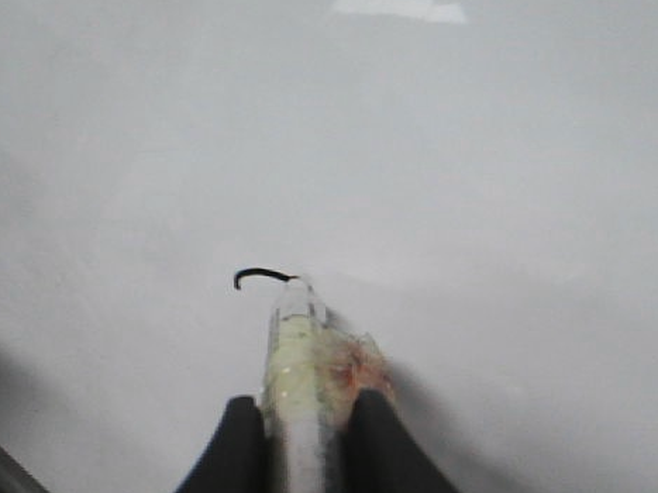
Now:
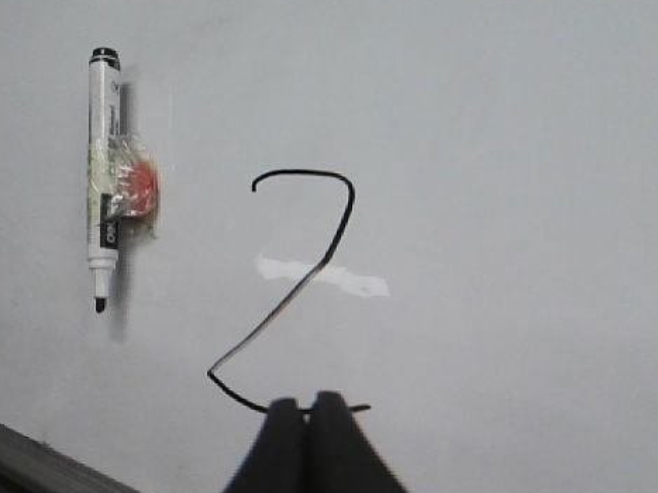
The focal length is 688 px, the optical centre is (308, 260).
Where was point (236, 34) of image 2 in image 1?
[183, 23]
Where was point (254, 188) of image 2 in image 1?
[238, 281]
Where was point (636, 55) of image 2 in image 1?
out of view
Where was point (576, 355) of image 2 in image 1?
out of view
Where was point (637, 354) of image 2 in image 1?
out of view
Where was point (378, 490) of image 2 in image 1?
on the gripper
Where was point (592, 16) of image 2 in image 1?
out of view
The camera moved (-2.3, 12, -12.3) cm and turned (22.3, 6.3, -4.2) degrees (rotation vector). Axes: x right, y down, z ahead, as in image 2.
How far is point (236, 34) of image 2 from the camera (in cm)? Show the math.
In image 1: (183, 23)
Lens distortion: small
With the camera's turn undone = (183, 23) rotated by (-22.3, -6.3, 4.2) degrees = (119, 286)
Disparity in y = 286 − 34 = 252 px
Pixels from centre = 286 − 260 = 26 px
Depth = (focal length × move down − pixels from centre × move ahead) ÷ disparity = (688 × 12 − 26 × (-12.3)) ÷ 252 = (8256 − (-319.8)) ÷ 252 = 8575.8 ÷ 252 = 34.0 cm
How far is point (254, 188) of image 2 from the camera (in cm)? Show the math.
In image 1: (238, 281)
Lens distortion: small
With the camera's turn undone = (238, 281) rotated by (-22.3, -6.3, 4.2) degrees = (137, 561)
Disparity in y = 561 − 188 = 373 px
Pixels from centre = 561 − 260 = 301 px
Depth = (focal length × move down − pixels from centre × move ahead) ÷ disparity = (688 × 12 − 301 × (-12.3)) ÷ 373 = (8256 − (-3702.3)) ÷ 373 = 11958.3 ÷ 373 = 32.1 cm
